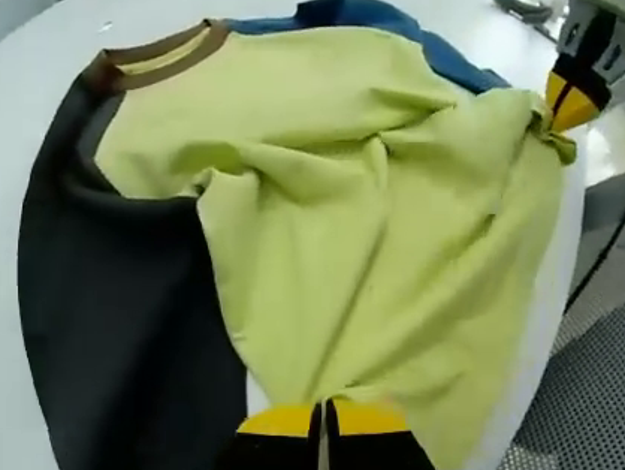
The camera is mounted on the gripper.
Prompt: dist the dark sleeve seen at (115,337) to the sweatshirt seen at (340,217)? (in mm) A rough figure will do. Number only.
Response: 122

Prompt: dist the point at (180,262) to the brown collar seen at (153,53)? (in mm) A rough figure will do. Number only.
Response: 223

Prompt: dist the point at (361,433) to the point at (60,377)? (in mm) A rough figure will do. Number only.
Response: 144

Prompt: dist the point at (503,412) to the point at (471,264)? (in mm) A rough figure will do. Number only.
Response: 80

